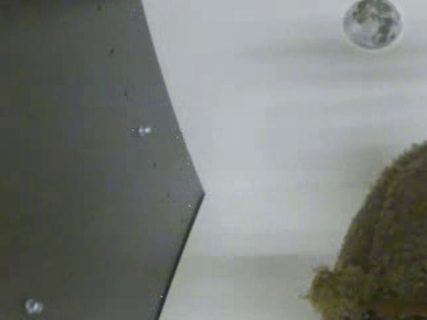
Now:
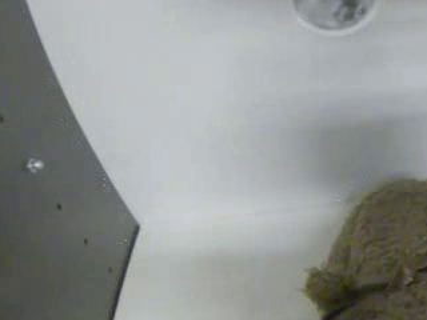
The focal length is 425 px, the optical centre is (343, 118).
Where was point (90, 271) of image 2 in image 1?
[163, 222]
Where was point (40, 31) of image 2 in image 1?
[152, 34]
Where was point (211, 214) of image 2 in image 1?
[264, 187]
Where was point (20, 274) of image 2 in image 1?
[117, 212]
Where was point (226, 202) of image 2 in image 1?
[277, 177]
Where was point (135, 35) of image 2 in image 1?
[225, 43]
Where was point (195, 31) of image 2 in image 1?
[271, 44]
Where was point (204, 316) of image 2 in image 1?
[251, 264]
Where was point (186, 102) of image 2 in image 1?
[258, 95]
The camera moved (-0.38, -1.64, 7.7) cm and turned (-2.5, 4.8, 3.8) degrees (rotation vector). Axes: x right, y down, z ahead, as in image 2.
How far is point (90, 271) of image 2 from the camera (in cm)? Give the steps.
Same point in image 1: (163, 222)
Lens distortion: too large to triangulate
Depth: about 20.0 cm
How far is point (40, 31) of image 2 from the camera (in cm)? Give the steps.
Same point in image 1: (152, 34)
Lens distortion: too large to triangulate
Depth: about 17.8 cm
